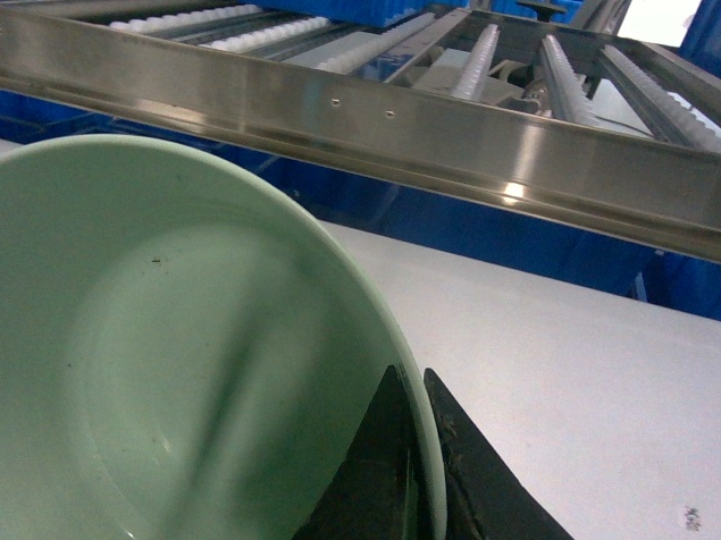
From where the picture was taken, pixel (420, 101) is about 44.2 cm away.
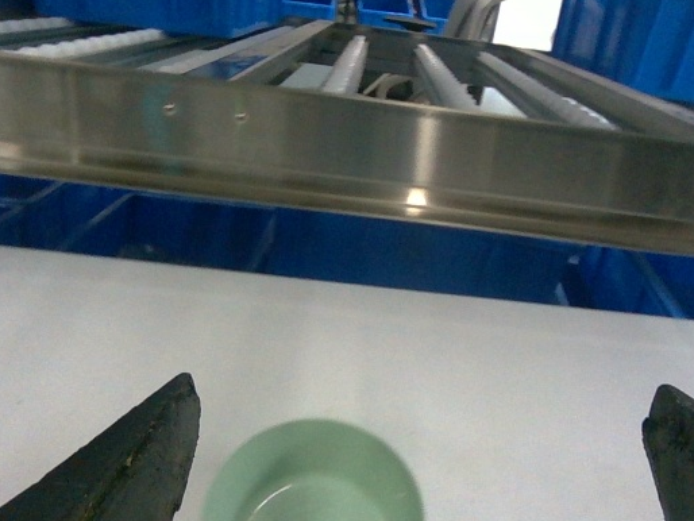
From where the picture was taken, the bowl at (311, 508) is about 33.6 cm away.
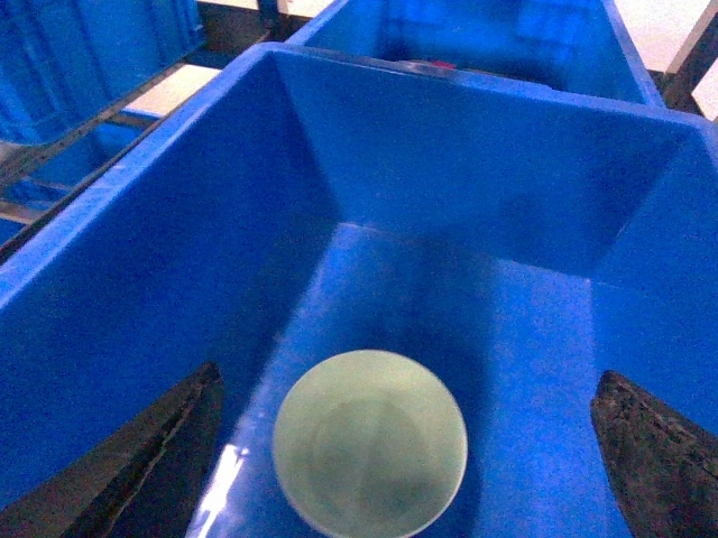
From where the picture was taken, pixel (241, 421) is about 33.1 cm away.
